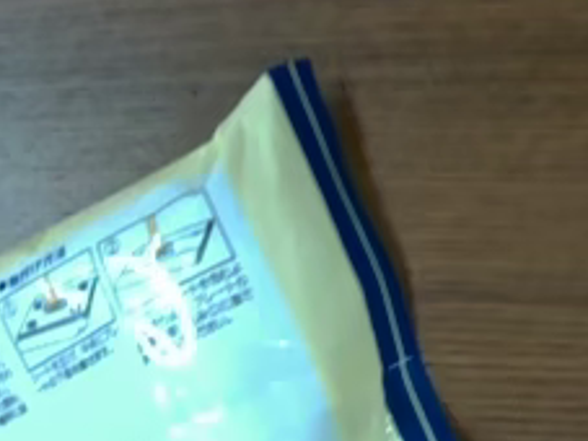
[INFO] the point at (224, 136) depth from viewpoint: 20.8cm
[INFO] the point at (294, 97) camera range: 20.9cm
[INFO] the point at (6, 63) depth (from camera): 24.8cm
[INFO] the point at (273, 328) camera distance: 19.7cm
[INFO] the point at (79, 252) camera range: 21.0cm
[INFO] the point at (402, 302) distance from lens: 21.0cm
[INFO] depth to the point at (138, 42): 23.7cm
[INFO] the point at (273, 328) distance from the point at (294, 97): 5.6cm
